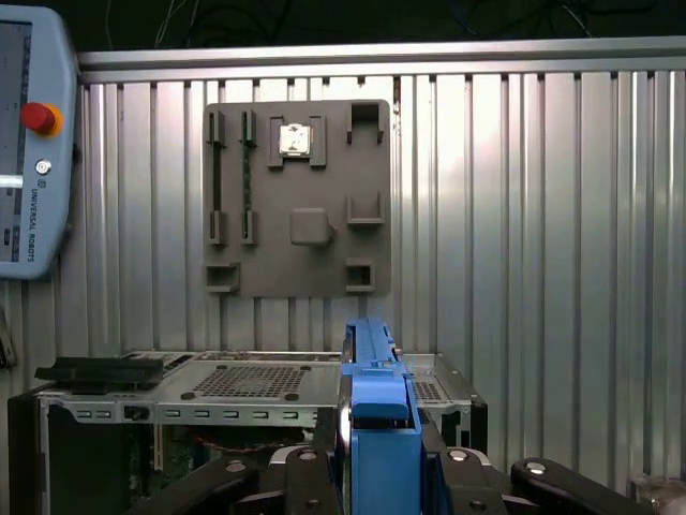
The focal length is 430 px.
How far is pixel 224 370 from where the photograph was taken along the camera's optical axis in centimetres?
40.0

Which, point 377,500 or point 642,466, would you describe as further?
point 642,466

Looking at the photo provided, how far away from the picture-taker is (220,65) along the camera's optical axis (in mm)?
488

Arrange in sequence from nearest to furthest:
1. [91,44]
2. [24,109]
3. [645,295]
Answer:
[24,109] < [645,295] < [91,44]

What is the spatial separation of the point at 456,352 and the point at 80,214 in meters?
0.46

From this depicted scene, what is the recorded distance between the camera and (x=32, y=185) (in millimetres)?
456

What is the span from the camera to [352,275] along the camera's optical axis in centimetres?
45.5

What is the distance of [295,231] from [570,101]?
0.35 metres

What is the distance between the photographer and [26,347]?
0.50 metres

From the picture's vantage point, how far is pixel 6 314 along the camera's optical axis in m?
0.50

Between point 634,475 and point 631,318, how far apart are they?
0.18m

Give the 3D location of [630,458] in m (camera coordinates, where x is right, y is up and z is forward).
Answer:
(0.324, -0.219, 0.471)

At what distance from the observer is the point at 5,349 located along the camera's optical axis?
0.49 metres

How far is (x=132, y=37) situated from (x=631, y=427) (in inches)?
63.65

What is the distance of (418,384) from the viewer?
38.9 centimetres

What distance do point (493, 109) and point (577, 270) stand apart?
20.2 centimetres

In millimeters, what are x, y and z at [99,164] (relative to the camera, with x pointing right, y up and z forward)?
(-284, 115, 489)

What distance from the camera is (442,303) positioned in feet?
1.56

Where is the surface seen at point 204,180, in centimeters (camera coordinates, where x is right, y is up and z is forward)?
(-15.6, 9.3, 47.6)

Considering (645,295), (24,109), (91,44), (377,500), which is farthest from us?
(91,44)

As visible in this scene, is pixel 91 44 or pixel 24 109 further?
pixel 91 44

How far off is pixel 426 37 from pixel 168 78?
1051mm

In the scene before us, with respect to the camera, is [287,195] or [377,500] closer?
[377,500]
